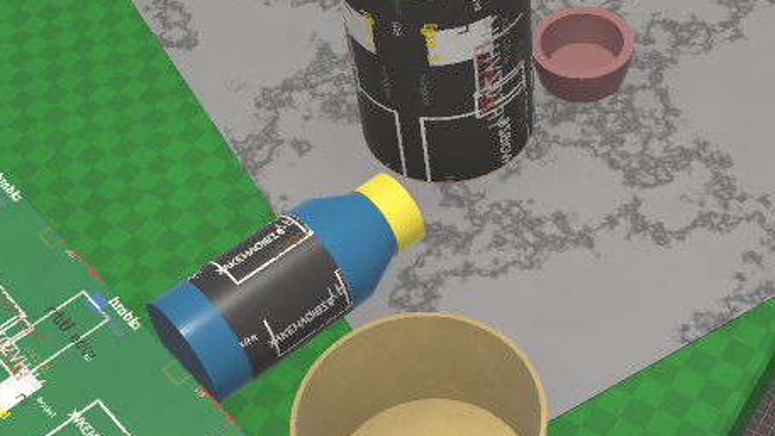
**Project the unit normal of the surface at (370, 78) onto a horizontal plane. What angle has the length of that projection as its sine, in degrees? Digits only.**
90

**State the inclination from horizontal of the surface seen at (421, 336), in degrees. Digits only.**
88

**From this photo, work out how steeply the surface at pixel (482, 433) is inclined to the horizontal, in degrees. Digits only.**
0

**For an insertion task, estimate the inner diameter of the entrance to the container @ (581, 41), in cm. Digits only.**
3.6

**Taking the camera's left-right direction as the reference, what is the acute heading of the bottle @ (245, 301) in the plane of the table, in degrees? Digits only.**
39

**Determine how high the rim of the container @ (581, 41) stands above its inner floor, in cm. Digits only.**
1.5

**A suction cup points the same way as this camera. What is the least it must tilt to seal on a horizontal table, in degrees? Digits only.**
40

